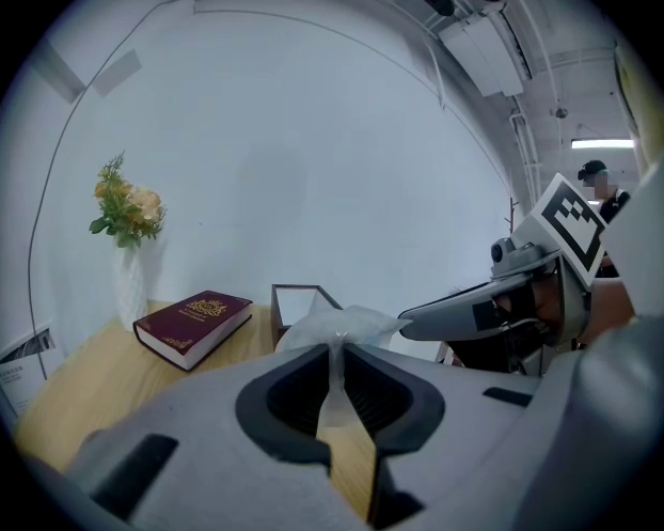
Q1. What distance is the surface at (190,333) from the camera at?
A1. It's 20.5 centimeters away.

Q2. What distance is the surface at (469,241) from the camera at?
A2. It's 93.5 centimeters away.

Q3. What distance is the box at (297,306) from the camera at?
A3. It's 39.5 centimeters away.

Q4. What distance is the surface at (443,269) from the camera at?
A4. It's 81.8 centimeters away.

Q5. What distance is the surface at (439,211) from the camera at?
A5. It's 74.4 centimeters away.

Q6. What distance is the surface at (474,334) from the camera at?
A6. It's 8.3 centimeters away.

